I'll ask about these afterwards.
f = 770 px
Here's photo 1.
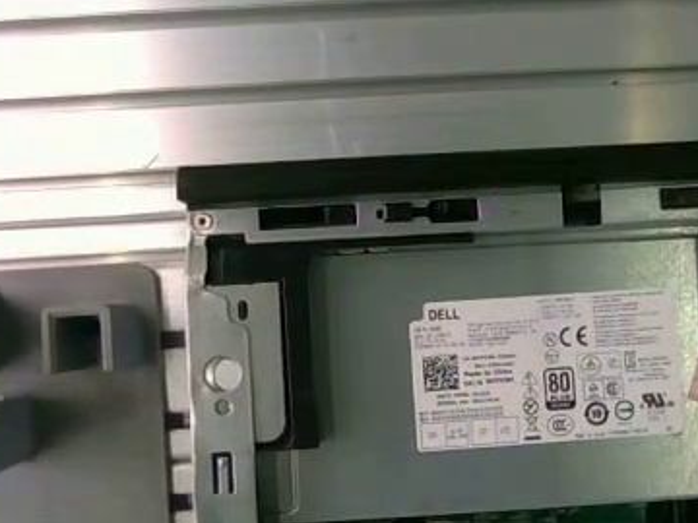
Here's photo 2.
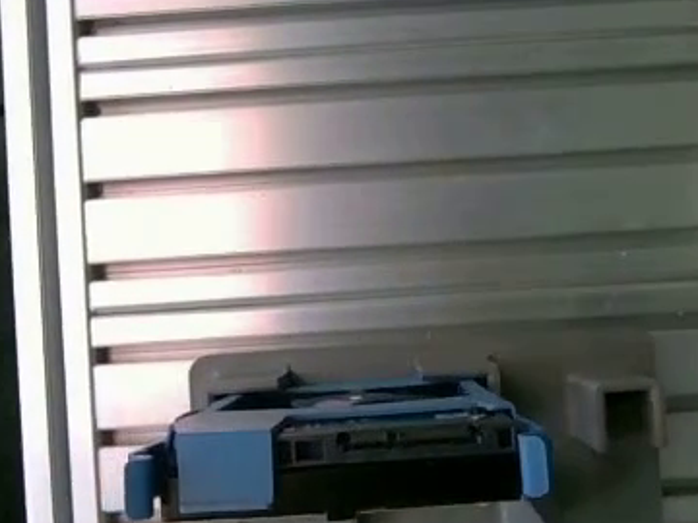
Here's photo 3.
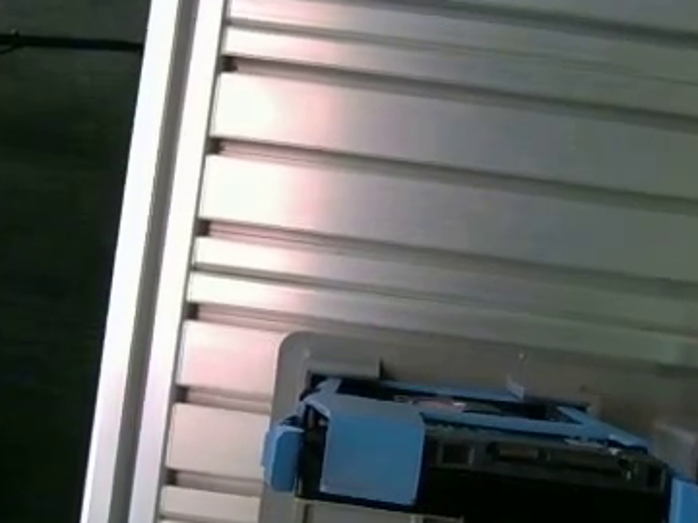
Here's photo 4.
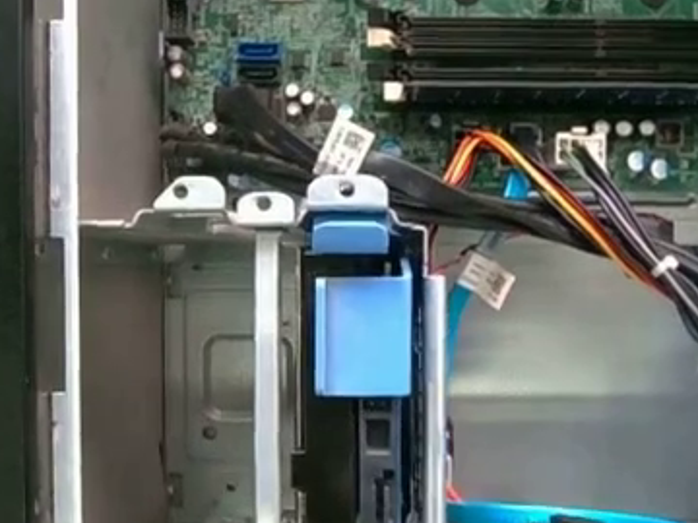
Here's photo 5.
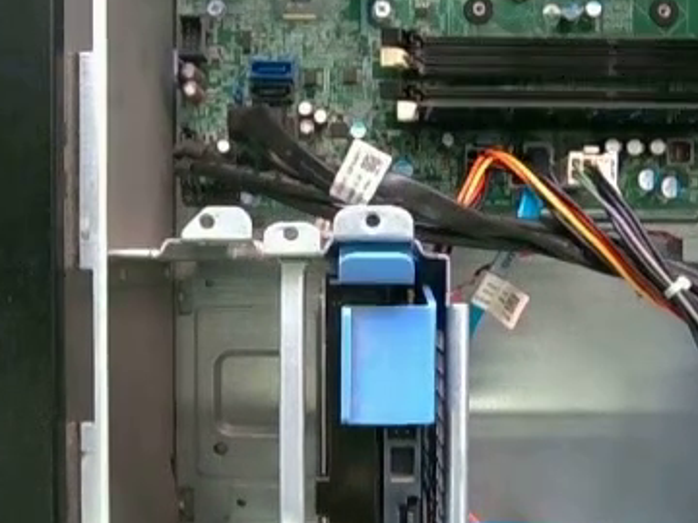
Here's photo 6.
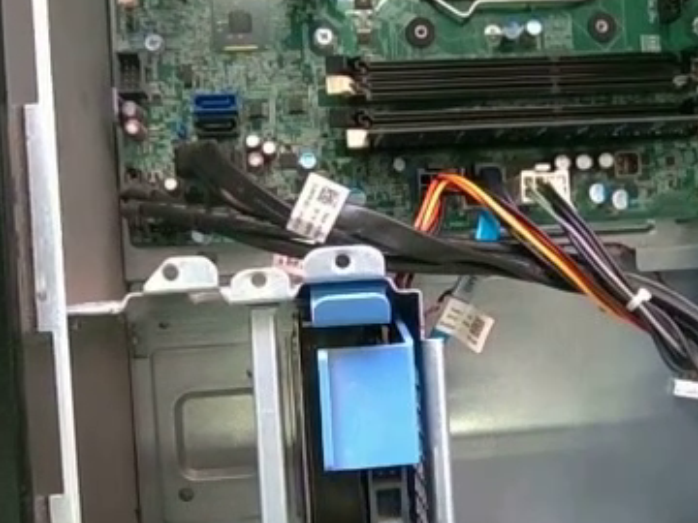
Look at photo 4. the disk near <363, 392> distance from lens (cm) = 16.9
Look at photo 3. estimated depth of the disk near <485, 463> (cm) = 20.6
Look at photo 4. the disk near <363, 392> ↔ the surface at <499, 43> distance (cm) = 18.2
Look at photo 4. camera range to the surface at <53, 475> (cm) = 15.9
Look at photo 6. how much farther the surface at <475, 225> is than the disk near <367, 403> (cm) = 13.8
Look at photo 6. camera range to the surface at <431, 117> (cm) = 30.3
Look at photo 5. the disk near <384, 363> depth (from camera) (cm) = 17.0
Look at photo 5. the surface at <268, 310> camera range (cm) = 32.6
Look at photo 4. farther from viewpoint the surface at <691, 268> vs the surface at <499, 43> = surface at <499, 43>
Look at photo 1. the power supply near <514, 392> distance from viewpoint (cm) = 21.7
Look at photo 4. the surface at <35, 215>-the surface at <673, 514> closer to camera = surface at <35, 215>
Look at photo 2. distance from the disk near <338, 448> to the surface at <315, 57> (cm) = 22.1
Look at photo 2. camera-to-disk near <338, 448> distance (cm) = 21.1
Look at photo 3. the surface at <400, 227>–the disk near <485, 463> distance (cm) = 17.4
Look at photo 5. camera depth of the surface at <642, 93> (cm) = 30.2
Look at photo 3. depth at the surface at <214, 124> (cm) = 37.2
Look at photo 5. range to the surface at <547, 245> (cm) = 25.3
